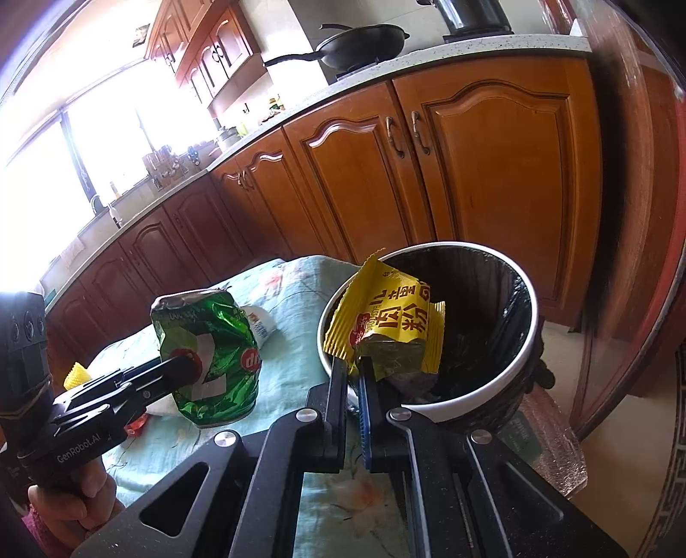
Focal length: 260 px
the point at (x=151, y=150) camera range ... 1.455 m
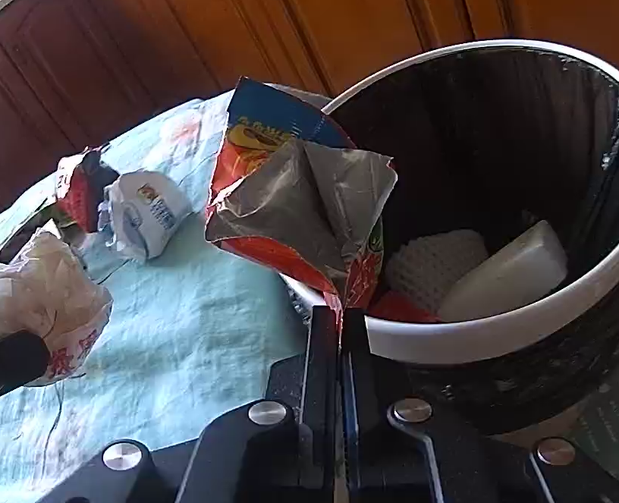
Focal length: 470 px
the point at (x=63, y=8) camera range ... 1.313 m
